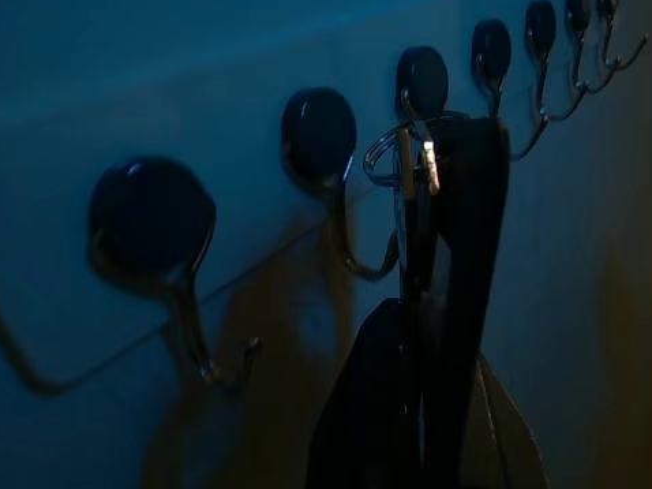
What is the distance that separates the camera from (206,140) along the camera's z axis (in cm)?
10.1

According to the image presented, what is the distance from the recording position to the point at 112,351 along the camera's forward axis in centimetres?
9.5

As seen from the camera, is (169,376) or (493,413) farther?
(169,376)

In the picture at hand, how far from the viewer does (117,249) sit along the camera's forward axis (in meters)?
0.089

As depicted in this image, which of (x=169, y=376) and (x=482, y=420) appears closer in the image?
(x=482, y=420)

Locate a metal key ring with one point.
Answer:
[400, 155]

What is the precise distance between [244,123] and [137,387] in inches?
2.07

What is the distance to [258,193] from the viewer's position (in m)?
0.112

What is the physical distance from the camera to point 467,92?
6.63 inches

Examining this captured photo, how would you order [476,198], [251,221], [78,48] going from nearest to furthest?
1. [476,198]
2. [78,48]
3. [251,221]

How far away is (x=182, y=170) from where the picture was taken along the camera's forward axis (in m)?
0.094

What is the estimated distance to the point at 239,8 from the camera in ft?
0.345

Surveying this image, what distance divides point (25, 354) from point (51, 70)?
43mm

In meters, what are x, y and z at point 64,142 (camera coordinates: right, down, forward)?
(-0.039, -0.015, 0.085)

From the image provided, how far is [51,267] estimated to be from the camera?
86 millimetres

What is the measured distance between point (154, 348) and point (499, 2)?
0.504 feet

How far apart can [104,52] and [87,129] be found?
0.041 ft

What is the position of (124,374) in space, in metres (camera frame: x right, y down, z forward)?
(-0.035, 0.023, 0.097)
